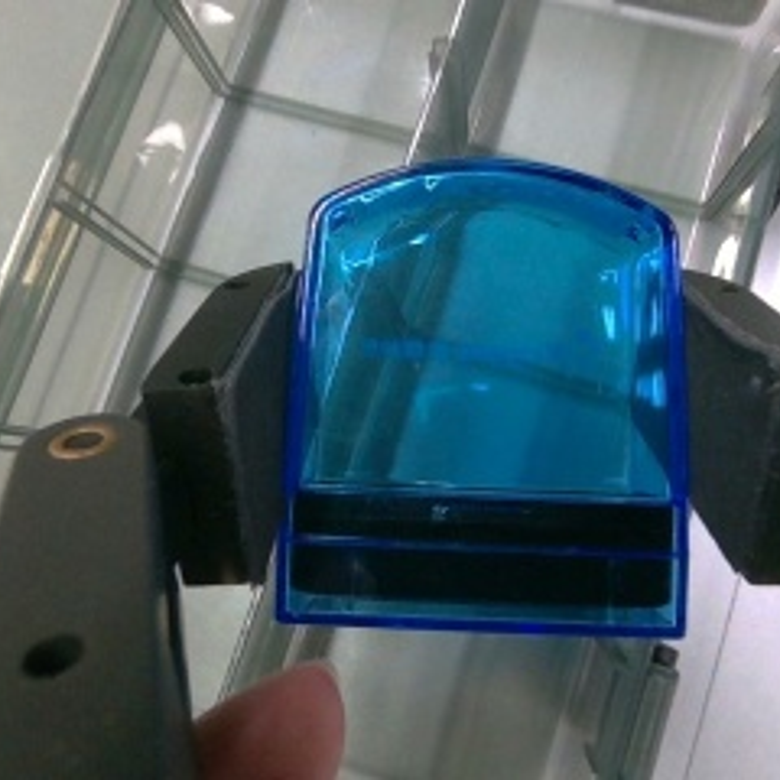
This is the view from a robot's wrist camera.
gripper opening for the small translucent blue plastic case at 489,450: 0.049 m.
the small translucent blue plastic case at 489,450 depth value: 0.086 m.
